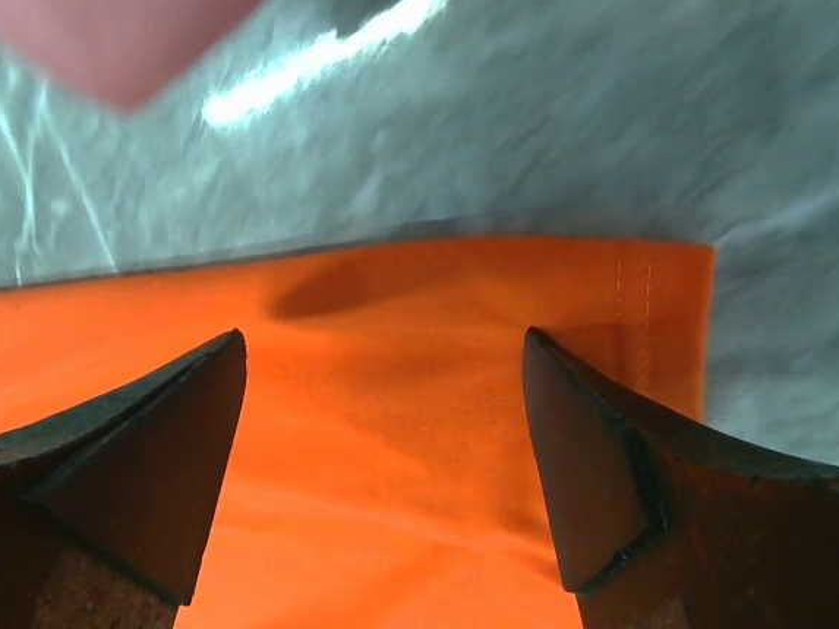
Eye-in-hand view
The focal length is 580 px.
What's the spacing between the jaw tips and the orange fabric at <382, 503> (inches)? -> approx 2.5 in
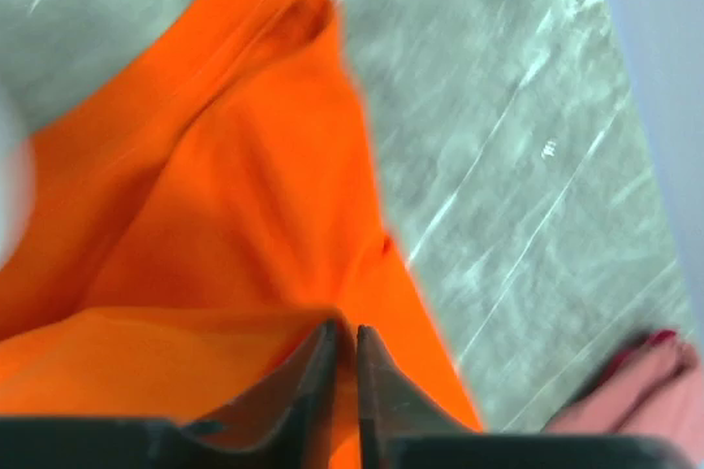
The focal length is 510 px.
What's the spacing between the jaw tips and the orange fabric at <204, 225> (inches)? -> approx 4.7 in
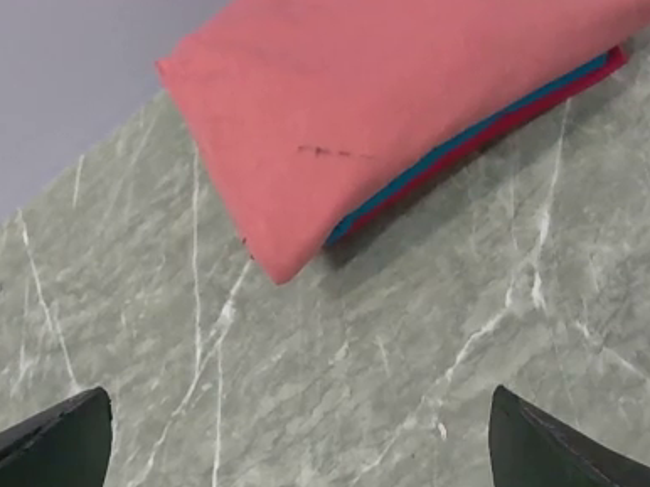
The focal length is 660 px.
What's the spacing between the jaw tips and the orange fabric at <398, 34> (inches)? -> approx 11.9 in
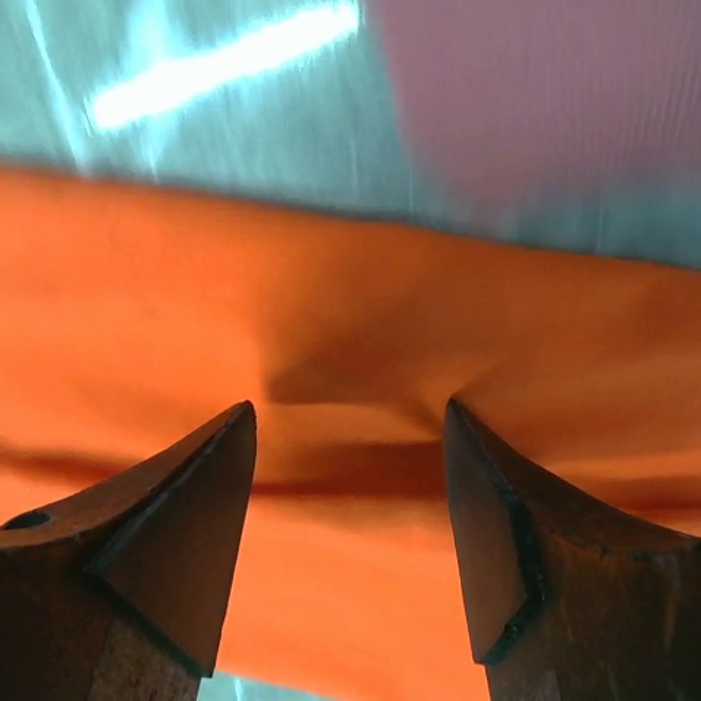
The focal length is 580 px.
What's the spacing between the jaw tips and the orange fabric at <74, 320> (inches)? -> approx 3.2 in
